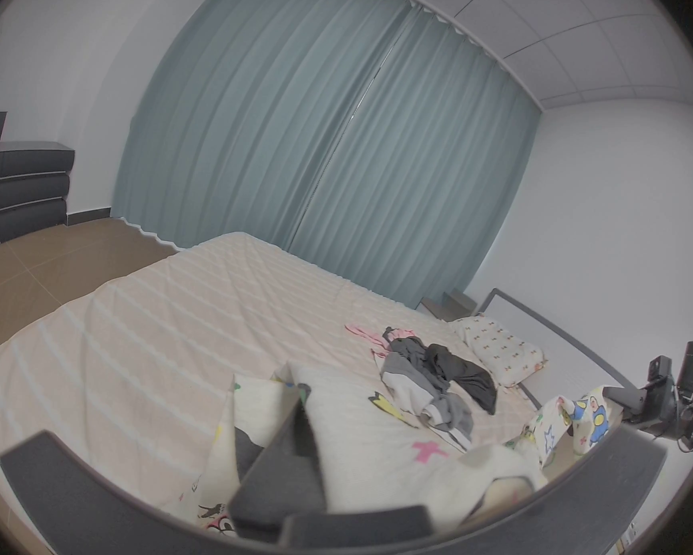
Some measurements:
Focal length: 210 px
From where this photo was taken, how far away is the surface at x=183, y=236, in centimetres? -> 132.3 cm
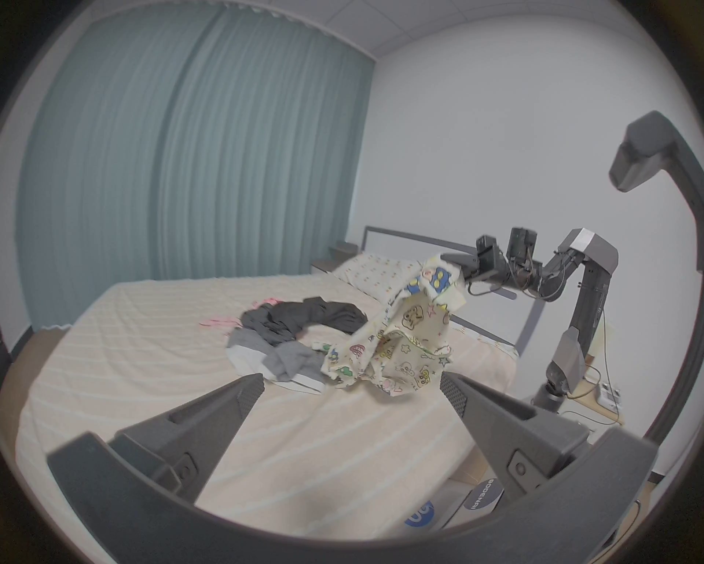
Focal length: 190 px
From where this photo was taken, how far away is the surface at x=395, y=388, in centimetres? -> 42.5 cm
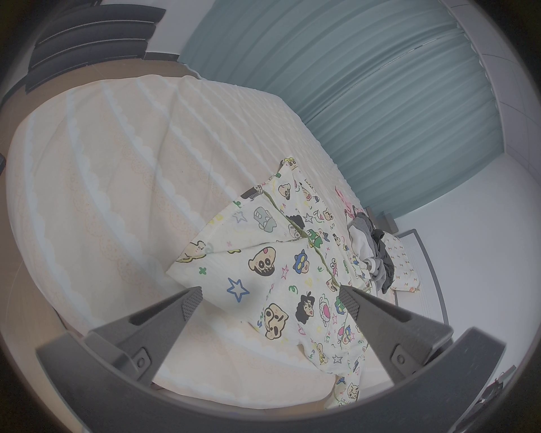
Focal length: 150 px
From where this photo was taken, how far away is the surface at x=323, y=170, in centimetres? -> 73.5 cm
